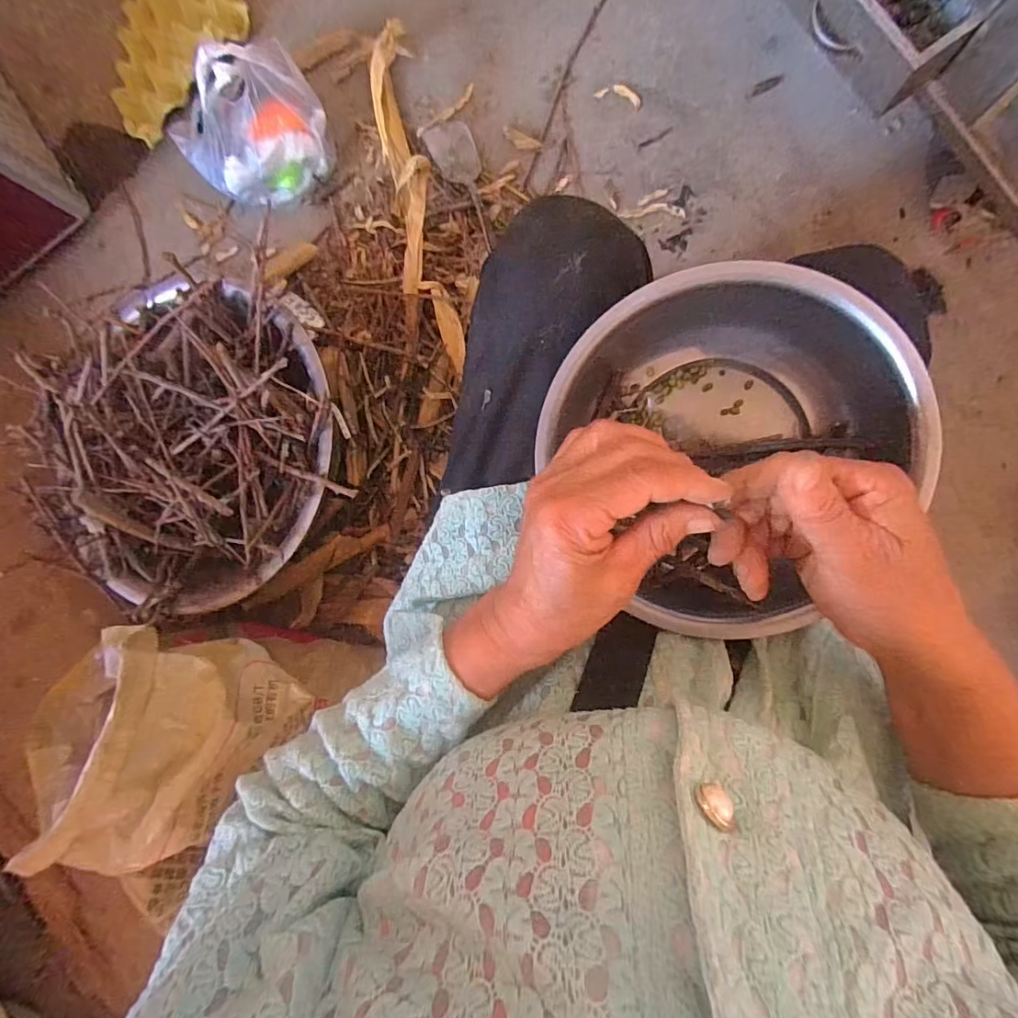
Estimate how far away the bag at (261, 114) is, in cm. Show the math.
Endpoints: (165, 129), (328, 129)
Real size ≈ 21.1 cm
Size in pixels = 328 - 165 = 163 px
Focal length ≈ 530 px
Distance = focal length · real size / size in pixels = 530 · 21.1 / 163 = 68.6 cm
